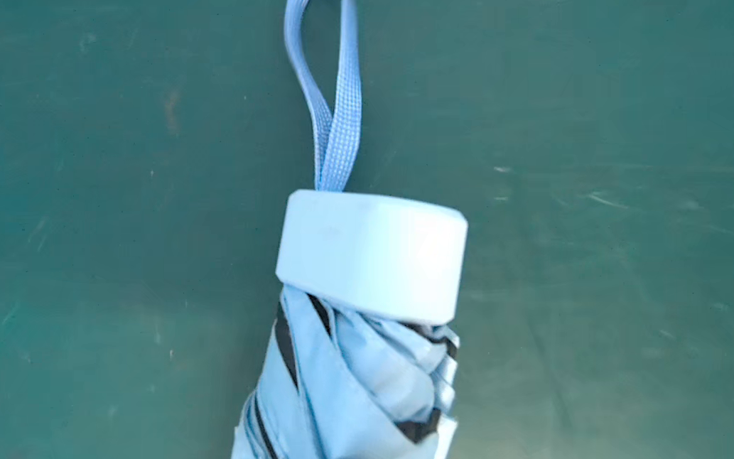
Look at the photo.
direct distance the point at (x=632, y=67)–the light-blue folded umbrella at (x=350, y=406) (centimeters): 13.8
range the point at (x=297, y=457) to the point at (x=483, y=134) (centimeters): 10.9
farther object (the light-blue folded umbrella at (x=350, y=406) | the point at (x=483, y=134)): point at (x=483, y=134)
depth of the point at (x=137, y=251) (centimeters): 16.2
